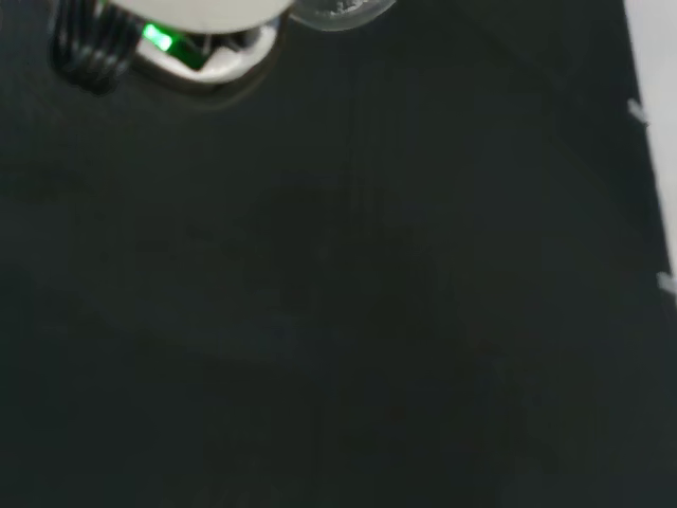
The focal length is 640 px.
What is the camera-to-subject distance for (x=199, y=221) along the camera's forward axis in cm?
38.1

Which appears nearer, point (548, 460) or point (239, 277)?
point (239, 277)

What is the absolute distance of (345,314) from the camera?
43.1 centimetres

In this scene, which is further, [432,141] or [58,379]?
[432,141]

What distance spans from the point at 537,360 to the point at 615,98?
0.442 meters

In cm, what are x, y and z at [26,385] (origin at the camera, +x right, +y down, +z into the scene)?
(-14.3, 5.9, 29.6)

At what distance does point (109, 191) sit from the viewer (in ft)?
1.153

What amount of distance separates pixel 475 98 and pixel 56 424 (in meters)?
0.471

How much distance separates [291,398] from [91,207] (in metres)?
0.155

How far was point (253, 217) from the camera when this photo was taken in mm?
407

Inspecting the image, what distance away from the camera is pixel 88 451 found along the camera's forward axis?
30.4cm

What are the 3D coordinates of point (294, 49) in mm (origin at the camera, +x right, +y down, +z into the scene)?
(-35, -153, 480)

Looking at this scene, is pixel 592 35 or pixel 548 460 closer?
pixel 548 460

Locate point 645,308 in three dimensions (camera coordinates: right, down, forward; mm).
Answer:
(327, 57, 700)

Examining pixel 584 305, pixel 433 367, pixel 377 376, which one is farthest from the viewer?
pixel 584 305

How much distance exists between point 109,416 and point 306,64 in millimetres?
290

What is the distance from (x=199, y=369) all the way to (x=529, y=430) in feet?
0.937

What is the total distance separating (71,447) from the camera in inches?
11.82

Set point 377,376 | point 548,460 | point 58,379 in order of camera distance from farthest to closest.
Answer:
point 548,460
point 377,376
point 58,379

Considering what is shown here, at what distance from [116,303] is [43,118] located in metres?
0.105

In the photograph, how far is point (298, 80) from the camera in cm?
47.2

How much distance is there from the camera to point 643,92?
88.4cm

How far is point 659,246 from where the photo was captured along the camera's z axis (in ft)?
2.539
